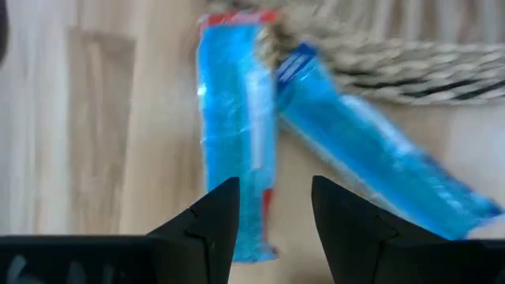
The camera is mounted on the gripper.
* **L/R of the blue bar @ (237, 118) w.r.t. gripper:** Left.
